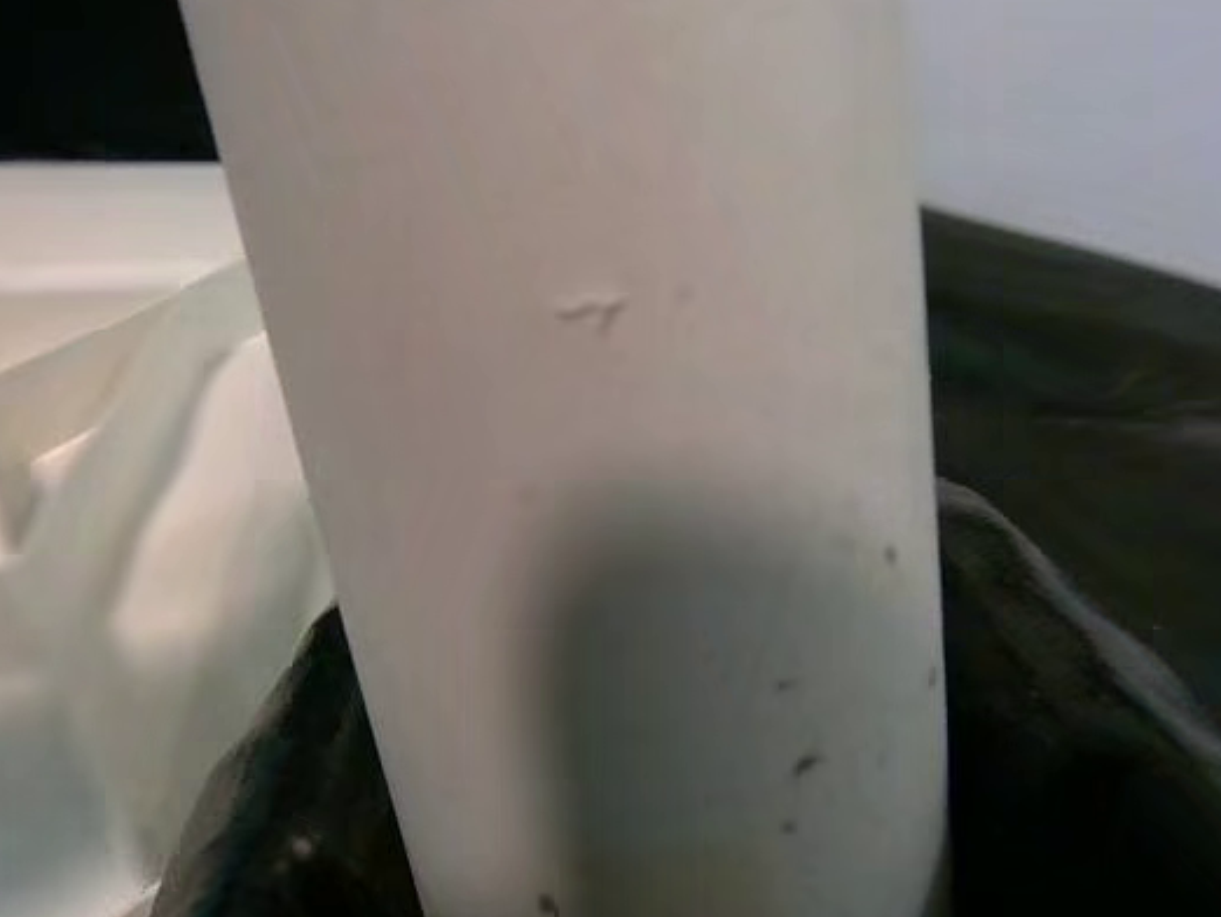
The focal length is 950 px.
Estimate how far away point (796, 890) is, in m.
0.056
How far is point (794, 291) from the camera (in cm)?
5.3
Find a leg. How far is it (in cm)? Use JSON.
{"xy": [581, 443], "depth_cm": 5.3}
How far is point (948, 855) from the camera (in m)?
0.062
